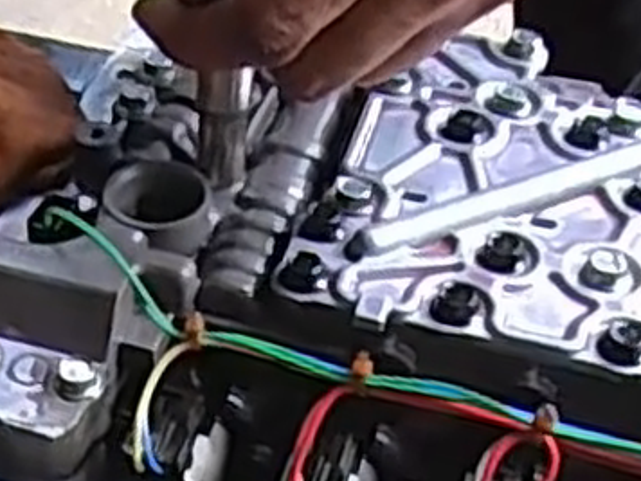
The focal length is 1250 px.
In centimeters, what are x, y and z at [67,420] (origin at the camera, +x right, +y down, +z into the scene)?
(-6.6, 4.7, 32.2)

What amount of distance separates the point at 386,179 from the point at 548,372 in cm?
7.8

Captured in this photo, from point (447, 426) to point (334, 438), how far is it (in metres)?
0.039

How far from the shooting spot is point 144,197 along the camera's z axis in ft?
1.251

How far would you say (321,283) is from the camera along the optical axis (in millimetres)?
342

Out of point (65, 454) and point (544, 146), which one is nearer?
point (65, 454)

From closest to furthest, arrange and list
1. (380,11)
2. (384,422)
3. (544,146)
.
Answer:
(380,11) → (384,422) → (544,146)

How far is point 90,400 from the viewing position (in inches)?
12.95

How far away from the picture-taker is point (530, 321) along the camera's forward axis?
1.105ft

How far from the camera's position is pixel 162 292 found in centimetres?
34.4

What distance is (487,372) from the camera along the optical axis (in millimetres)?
336

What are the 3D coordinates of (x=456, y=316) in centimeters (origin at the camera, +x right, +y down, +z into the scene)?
(3.6, 2.0, 33.7)

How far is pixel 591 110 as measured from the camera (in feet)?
1.334

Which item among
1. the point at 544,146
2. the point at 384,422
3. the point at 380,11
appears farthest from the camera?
the point at 544,146

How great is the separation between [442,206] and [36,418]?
13.3 cm

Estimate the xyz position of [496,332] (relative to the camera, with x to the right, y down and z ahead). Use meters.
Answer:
(0.046, 0.024, 0.334)

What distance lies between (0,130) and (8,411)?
13.5cm

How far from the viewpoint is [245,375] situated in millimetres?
362

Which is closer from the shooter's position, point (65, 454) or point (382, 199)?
point (65, 454)

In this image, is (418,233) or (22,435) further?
(418,233)

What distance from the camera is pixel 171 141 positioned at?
401mm

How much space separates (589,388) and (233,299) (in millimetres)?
98

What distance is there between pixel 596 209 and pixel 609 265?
0.086 ft
